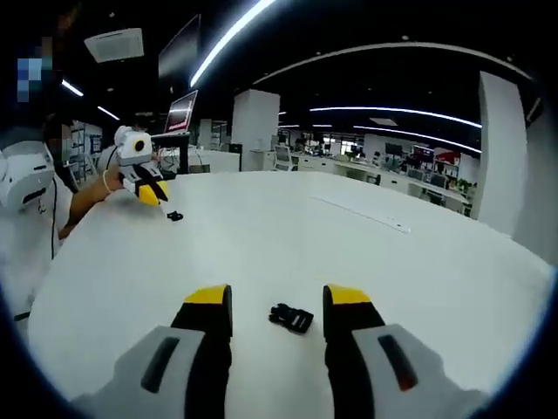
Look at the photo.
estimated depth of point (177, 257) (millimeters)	188
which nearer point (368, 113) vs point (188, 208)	point (188, 208)
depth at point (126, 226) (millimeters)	232
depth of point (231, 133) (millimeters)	5212
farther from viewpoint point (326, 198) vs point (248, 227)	point (326, 198)
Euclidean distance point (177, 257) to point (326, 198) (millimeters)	416
